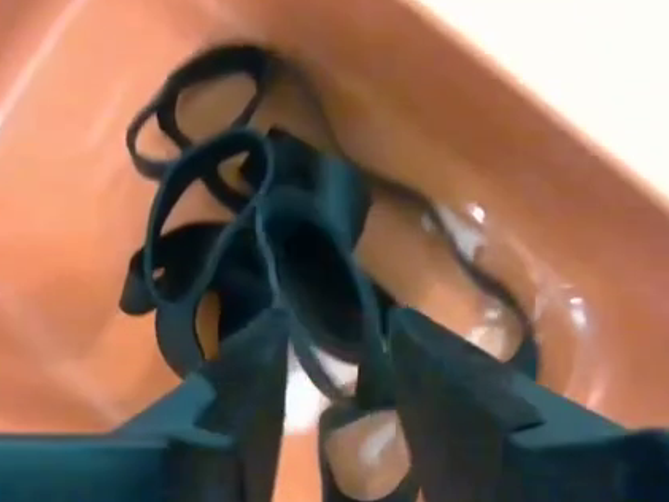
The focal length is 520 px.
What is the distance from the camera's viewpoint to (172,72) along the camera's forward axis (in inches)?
6.75

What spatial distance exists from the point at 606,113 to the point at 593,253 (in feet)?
0.15

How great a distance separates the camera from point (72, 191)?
7.47 inches

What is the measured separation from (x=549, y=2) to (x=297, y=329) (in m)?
0.13

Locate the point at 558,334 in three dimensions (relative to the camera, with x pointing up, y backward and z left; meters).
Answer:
(-0.028, -0.177, -0.074)

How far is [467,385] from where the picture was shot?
0.236 ft

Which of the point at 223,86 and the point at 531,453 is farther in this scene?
the point at 223,86

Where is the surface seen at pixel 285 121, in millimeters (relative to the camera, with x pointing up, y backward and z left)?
(45, -179, 17)

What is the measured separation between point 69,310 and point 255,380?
0.15 m

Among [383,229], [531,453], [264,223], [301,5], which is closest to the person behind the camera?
[531,453]

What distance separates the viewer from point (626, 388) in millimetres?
178

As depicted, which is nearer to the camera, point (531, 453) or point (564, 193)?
point (531, 453)

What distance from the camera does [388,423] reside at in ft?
0.62

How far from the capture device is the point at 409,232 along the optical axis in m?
0.18

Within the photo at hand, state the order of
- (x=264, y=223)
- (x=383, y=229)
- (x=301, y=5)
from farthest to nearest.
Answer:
1. (x=383, y=229)
2. (x=301, y=5)
3. (x=264, y=223)

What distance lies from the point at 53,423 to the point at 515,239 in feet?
0.56

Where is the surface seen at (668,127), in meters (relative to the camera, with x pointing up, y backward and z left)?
(0.039, -0.169, -0.105)

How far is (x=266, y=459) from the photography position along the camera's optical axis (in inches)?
3.01

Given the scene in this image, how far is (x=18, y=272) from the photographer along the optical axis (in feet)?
0.63

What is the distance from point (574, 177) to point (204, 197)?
0.12 meters

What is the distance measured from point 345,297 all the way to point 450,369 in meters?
0.06

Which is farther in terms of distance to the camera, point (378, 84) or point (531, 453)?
point (378, 84)

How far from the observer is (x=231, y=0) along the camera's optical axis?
17.4 cm
